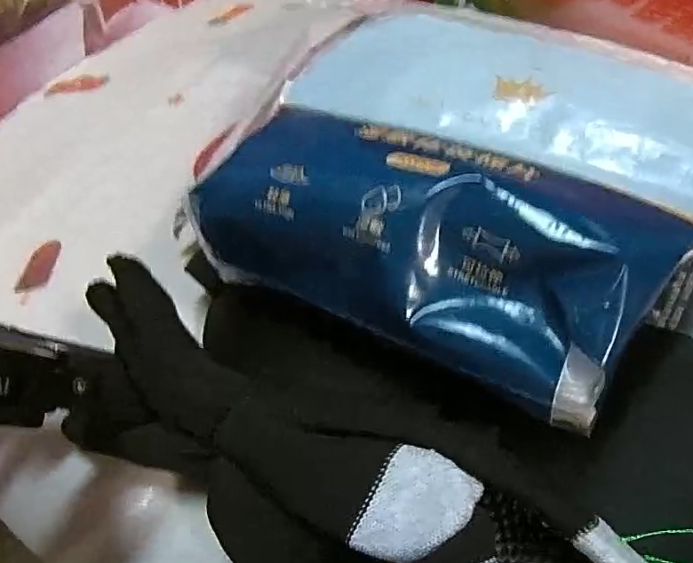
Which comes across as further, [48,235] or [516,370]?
[48,235]

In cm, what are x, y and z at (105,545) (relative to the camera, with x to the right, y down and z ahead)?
(-8.1, 8.1, 19.4)

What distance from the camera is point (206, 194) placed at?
202 millimetres

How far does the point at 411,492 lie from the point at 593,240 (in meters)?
0.078

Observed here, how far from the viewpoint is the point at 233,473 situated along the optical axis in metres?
0.173

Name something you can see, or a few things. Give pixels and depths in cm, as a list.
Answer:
- blue packet [425,254]: 17.4 cm
- black glove [282,432]: 16.9 cm

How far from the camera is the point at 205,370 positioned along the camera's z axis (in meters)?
0.189

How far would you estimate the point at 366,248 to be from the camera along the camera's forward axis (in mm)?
178

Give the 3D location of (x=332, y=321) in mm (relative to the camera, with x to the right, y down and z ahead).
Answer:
(-4, 13, 208)

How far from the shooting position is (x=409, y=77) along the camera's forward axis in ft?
0.804

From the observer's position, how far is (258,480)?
165 mm

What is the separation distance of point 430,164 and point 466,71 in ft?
0.249

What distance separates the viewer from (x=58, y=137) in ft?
1.423

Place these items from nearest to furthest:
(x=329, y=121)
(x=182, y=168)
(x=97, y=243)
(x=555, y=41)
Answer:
(x=329, y=121) → (x=555, y=41) → (x=97, y=243) → (x=182, y=168)

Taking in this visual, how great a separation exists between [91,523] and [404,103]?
0.182 m

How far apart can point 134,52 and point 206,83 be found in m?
0.137

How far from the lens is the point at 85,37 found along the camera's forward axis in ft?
1.773

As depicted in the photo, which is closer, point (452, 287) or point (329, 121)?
point (452, 287)
